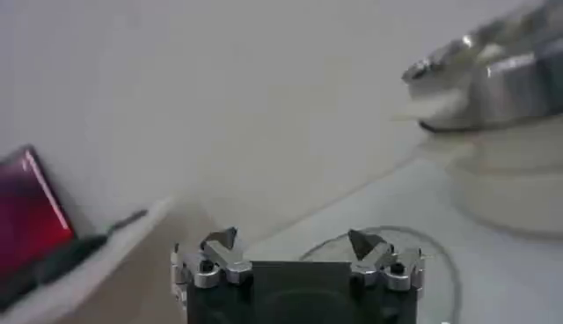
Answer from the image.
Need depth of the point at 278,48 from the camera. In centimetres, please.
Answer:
about 61.2 cm
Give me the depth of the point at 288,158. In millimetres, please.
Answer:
about 675 mm
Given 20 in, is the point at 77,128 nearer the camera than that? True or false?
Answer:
false
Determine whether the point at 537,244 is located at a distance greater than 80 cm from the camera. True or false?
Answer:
false
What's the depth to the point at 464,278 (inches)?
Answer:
about 13.2 in
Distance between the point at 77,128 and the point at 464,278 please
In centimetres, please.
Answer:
about 76.8 cm
